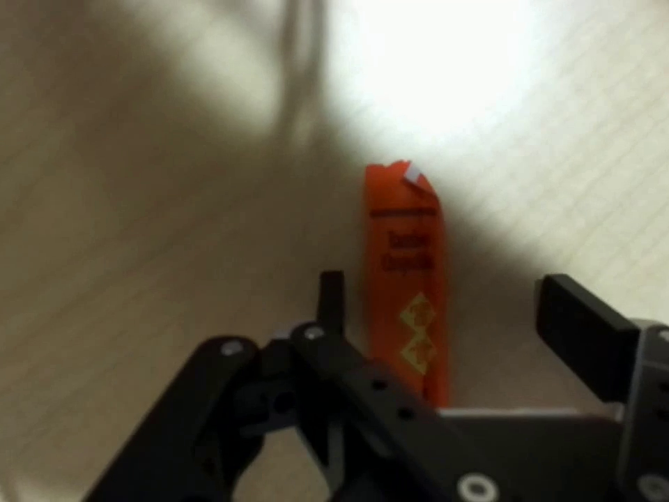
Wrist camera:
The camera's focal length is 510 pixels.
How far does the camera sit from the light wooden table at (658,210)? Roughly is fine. 16 cm
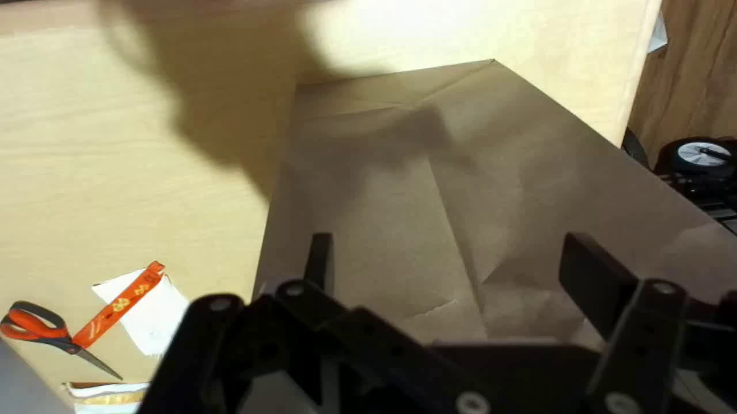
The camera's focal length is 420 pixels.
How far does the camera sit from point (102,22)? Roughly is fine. 40 cm
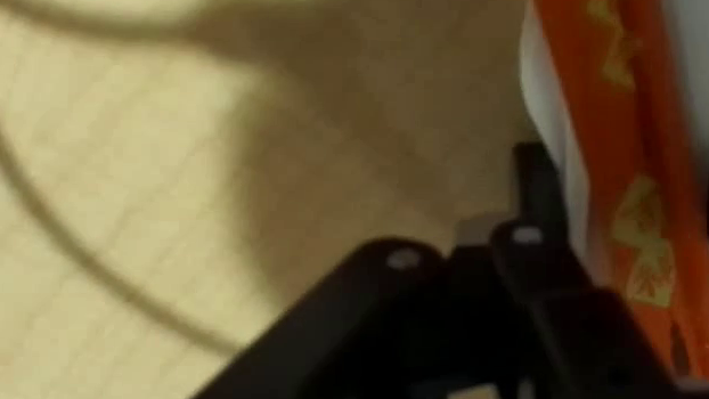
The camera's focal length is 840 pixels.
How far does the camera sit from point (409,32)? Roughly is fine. 16 cm
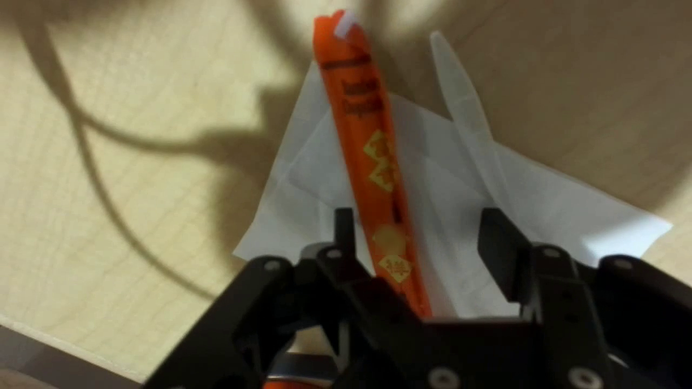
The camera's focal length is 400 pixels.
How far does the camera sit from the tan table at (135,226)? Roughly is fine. 19 cm
